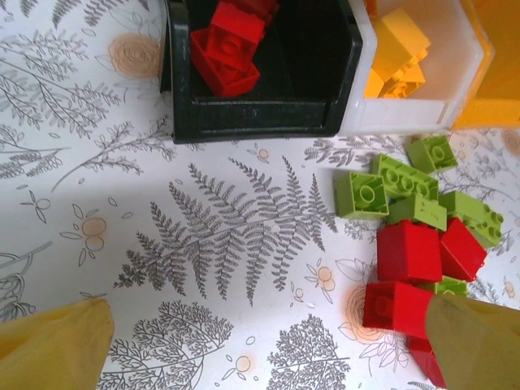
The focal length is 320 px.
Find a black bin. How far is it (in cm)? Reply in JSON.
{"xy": [305, 60], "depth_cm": 24.6}
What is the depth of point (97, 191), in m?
0.193
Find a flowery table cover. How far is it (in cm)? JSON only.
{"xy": [219, 255], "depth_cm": 20.7}
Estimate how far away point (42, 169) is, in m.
0.186
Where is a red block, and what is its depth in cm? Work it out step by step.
Position in the image: (409, 251)
Opposite edges: (409, 220), (409, 282)
Size in the image = 282 - 220 = 62 px
Real size ≈ 4.5 cm
Distance = focal length * real size / size in the image = 320 * 4.5 / 62 = 23.2 cm
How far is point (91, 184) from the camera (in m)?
0.193
